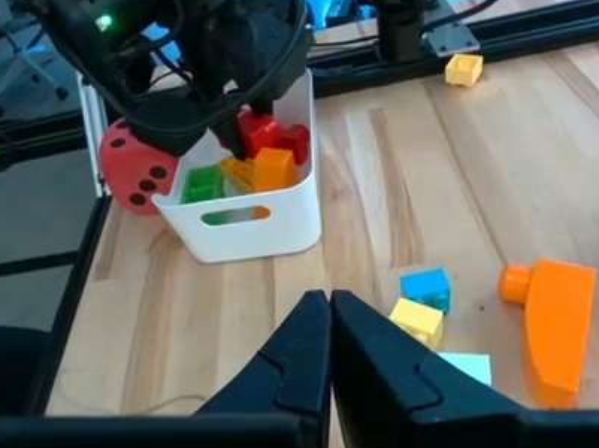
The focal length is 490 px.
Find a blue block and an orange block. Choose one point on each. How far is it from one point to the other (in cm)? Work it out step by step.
Blue block: at (423, 287), depth ≈ 34.7 cm
Orange block: at (550, 287), depth ≈ 32.5 cm
Gap in the image plane ≈ 8.0 cm
Depth gap = 34.7 - 32.5 = 2.2 cm
Distance = √(gap in the image plane² + depth gap²) = √(8.0² + 2.2²) = 8.3 cm
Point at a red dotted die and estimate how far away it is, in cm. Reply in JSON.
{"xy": [138, 168], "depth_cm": 46.9}
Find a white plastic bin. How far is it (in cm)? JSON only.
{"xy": [281, 235], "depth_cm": 41.9}
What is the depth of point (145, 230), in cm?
50.1
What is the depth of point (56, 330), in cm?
43.1
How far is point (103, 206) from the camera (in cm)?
54.2
